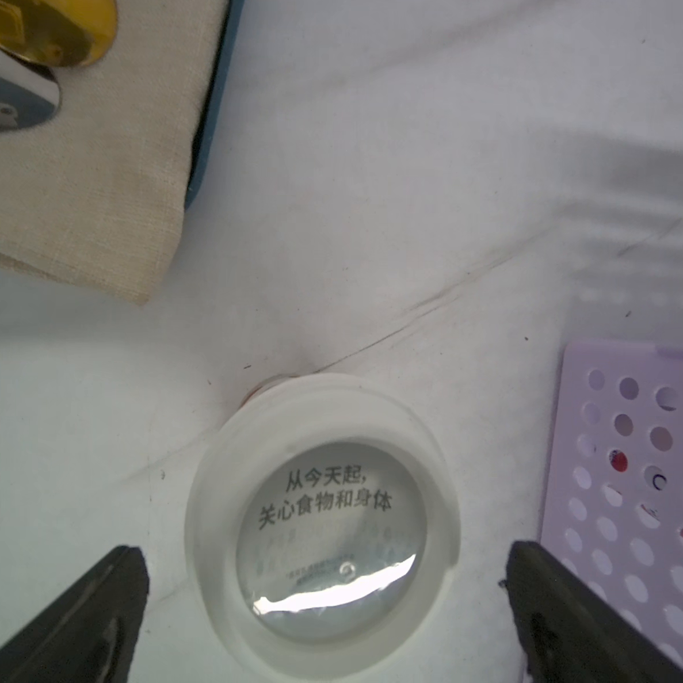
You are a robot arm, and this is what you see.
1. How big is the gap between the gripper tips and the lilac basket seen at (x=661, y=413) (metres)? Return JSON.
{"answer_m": 0.149}
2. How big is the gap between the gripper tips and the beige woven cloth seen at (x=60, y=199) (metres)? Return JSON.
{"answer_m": 0.117}
